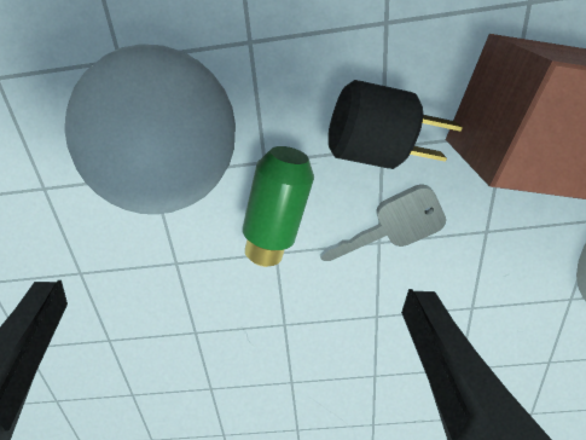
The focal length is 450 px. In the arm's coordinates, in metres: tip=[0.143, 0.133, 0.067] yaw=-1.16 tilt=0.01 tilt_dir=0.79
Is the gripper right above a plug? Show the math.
Plug: pixel (276, 204)
Spot straight below the gripper: (240, 144)
Offset right in the image ≈ 0.015 m
Offset up in the image ≈ -0.014 m
Image right, in the arm's axes = (cos(yaw), sin(yaw)) = (cos(-1.16), sin(-1.16)) = (0.399, -0.917)
Image up, in the arm's axes = (-sin(yaw), cos(yaw)) = (0.917, 0.399)
Move = offset right * image right + offset up * image up = 0.015 * (0.399, -0.917) + (-0.014) * (0.917, 0.399) = (-0.007, -0.019) m
Target = tip + move = (0.143, 0.133) + (-0.007, -0.019) = (0.136, 0.114) m
Distance to move = sqrt((-0.007)^2 + (-0.019)^2) = 0.02025 m
Lined up (within 0.02 m)? 0.02025 >= 0.02, so no
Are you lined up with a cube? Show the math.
Cube: pixel (545, 119)
Spot straight below the gripper: (240, 144)
Offset right in the image ≈ 0.093 m
Offset up in the image ≈ 0.030 m
Image right, in the arm's axes = (cos(yaw), sin(yaw)) = (cos(-1.16), sin(-1.16)) = (0.399, -0.917)
Image up, in the arm's axes = (-sin(yaw), cos(yaw)) = (0.917, 0.399)
Move = offset right * image right + offset up * image up = 0.093 * (0.399, -0.917) + 0.030 * (0.917, 0.399) = (0.065, -0.073) m
Target = tip + move = (0.143, 0.133) + (0.065, -0.073) = (0.208, 0.060) m
Distance to move = sqrt(0.065^2 + (-0.073)^2) = 0.098 m
Lined up (within 0.02 m)? 0.098 >= 0.02, so no
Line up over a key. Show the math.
Key: pixel (398, 221)
Spot straight below the gripper: (240, 144)
Offset right in the image ≈ 0.073 m
Offset up in the image ≈ -0.034 m
Image right, in the arm's axes = (cos(yaw), sin(yaw)) = (cos(-1.16), sin(-1.16)) = (0.399, -0.917)
Image up, in the arm's axes = (-sin(yaw), cos(yaw)) = (0.917, 0.399)
Move = offset right * image right + offset up * image up = 0.073 * (0.399, -0.917) + (-0.034) * (0.917, 0.399) = (-0.002, -0.081) m
Target = tip + move = (0.143, 0.133) + (-0.002, -0.081) = (0.141, 0.052) m
Distance to move = sqrt((-0.002)^2 + (-0.081)^2) = 0.081 m
Already lined up (within 0.02 m)? 0.081 >= 0.02, so no
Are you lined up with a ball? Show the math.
Ball: pixel (150, 128)
Spot straight below the gripper: (240, 144)
Offset right in the image ≈ -0.026 m
Offset up in the image ≈ 0.029 m
Image right, in the arm's axes = (cos(yaw), sin(yaw)) = (cos(-1.16), sin(-1.16)) = (0.399, -0.917)
Image up, in the arm's axes = (-sin(yaw), cos(yaw)) = (0.917, 0.399)
Move = offset right * image right + offset up * image up = -0.026 * (0.399, -0.917) + 0.029 * (0.917, 0.399) = (0.016, 0.035) m
Target = tip + move = (0.143, 0.133) + (0.016, 0.035) = (0.159, 0.168) m
Distance to move = sqrt(0.016^2 + 0.035^2) = 0.038 m
Lined up (within 0.02 m)? 0.038 >= 0.02, so no
